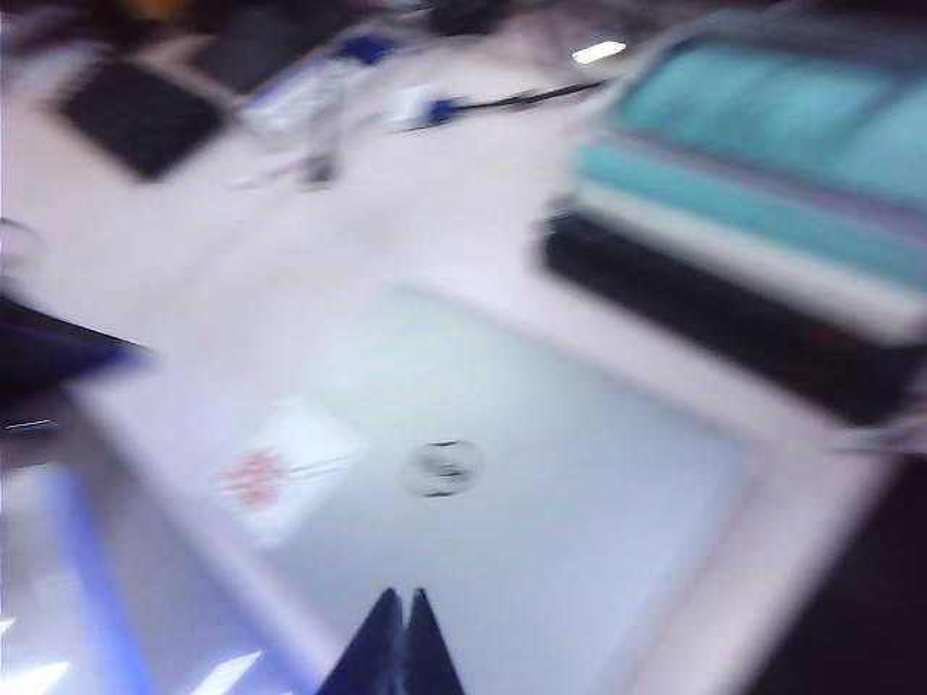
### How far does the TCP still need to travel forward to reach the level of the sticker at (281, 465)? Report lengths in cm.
30.3 centimetres

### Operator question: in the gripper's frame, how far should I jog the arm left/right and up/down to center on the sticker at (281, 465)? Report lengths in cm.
Left by 13.7 centimetres, then down by 24.8 centimetres

